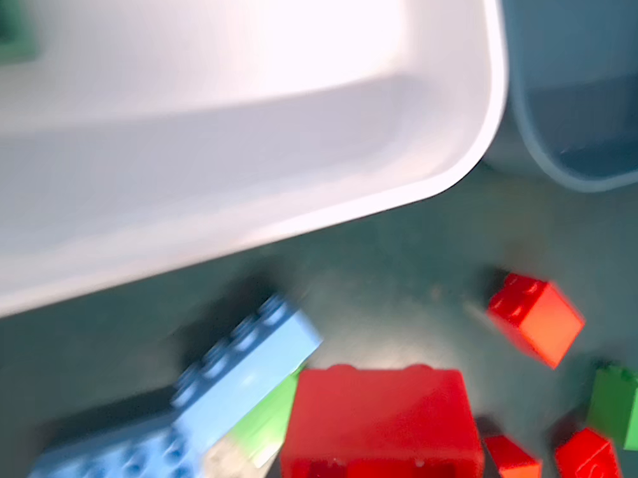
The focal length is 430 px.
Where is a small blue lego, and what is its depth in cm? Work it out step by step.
Pixel: (248, 365)
Opposite edges: (216, 345), (263, 399)
Apparent size = √((263 − 216)² + (399 − 345)²) = 72 px
Actual size ≈ 3.2 cm
Depth = focal length × actual size / apparent size = 430 × 3.2 / 72 = 19.1 cm
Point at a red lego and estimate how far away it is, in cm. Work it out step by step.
Pixel: (383, 449)
Opposite edges: (280, 457), (482, 457)
Apparent size = 482 − 280 = 202 px
Actual size ≈ 3.3 cm
Depth = focal length × actual size / apparent size = 430 × 3.3 / 202 = 7.0 cm
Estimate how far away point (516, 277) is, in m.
0.27
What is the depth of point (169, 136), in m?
0.20
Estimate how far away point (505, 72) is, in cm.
18.3
